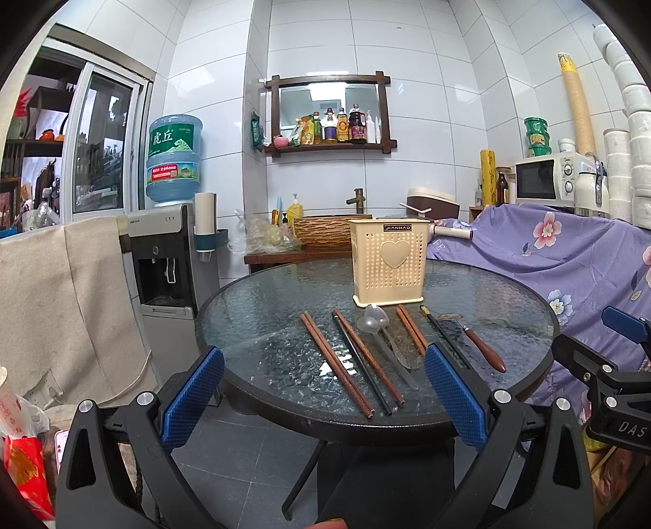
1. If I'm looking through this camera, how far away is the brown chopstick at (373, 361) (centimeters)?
27.3
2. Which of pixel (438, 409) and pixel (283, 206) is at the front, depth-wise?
pixel (438, 409)
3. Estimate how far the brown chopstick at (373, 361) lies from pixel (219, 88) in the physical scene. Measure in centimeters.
134.0
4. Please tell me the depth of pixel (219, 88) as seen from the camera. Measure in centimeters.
90.8
